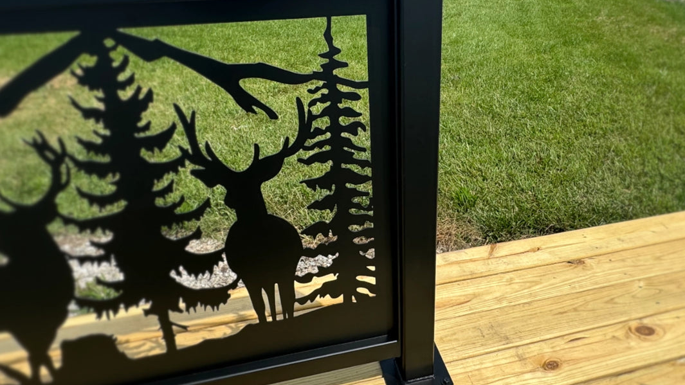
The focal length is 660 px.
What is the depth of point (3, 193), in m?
1.03
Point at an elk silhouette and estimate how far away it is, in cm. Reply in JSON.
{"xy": [254, 223], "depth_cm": 120.0}
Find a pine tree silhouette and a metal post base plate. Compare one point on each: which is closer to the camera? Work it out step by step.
Pine tree silhouette: pixel (137, 203), depth ≈ 110.9 cm
Metal post base plate: pixel (416, 384), depth ≈ 134.4 cm
Depths: 110.9 < 134.4
Closer to the camera: pine tree silhouette
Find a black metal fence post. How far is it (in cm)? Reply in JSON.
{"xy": [417, 160], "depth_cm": 121.1}
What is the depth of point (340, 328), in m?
1.31
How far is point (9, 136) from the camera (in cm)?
102.0
